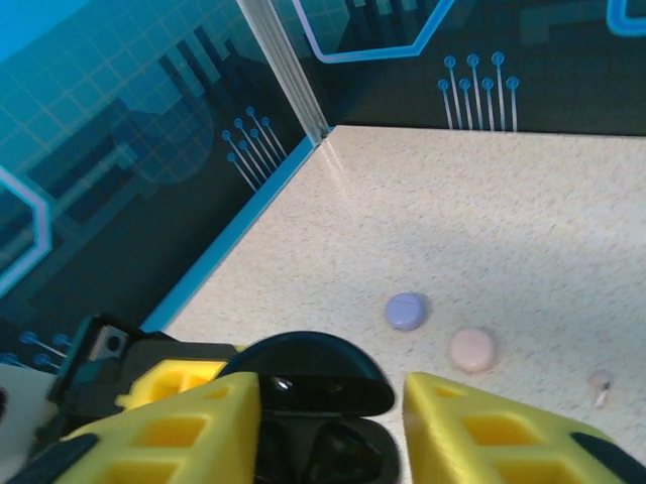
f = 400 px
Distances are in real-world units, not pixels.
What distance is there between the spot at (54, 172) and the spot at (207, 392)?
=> around 62 cm
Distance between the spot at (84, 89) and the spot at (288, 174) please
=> around 39 cm
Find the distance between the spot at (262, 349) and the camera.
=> around 10 cm
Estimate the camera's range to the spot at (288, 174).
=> around 84 cm
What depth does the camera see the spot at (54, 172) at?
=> around 57 cm
